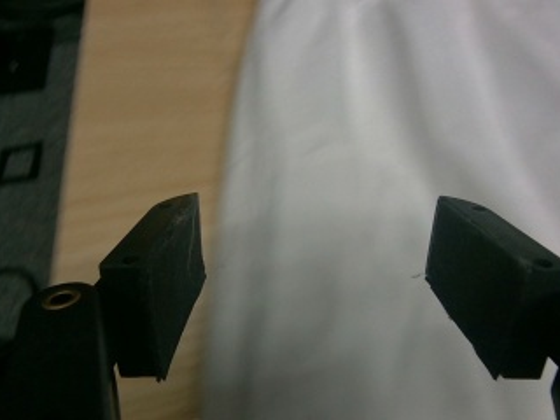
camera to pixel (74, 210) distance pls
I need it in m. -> I'd estimate 0.165m.
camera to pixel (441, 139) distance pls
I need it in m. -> I'd estimate 0.183m.
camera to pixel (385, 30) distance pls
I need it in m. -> I'd estimate 0.227m.
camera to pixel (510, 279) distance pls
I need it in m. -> I'd estimate 0.074m.
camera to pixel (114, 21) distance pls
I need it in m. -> I'd estimate 0.236m.
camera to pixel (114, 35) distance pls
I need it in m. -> I'd estimate 0.229m.
